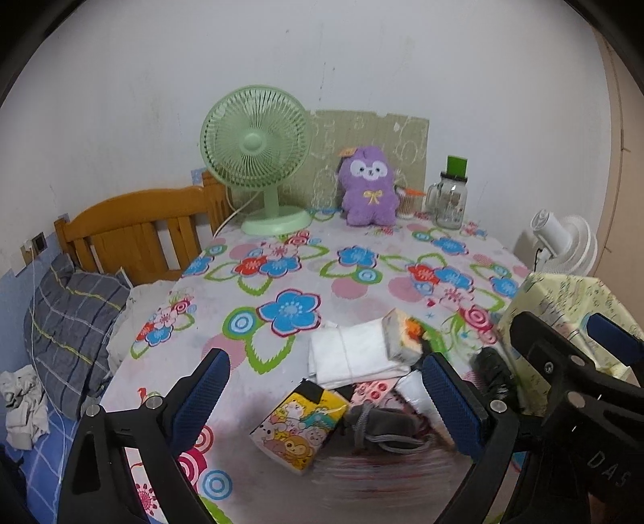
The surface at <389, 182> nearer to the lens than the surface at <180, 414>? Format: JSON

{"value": false}

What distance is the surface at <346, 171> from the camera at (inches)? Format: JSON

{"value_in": 22.1}

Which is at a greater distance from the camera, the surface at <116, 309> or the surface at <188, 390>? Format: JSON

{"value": "surface at <116, 309>"}

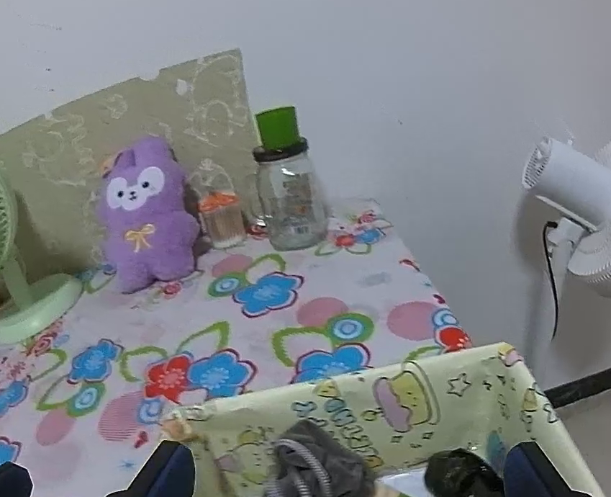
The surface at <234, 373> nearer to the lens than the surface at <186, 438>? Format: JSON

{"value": false}

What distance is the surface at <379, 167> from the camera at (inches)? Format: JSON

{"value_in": 28.2}

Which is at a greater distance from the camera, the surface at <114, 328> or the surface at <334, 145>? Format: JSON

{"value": "surface at <334, 145>"}

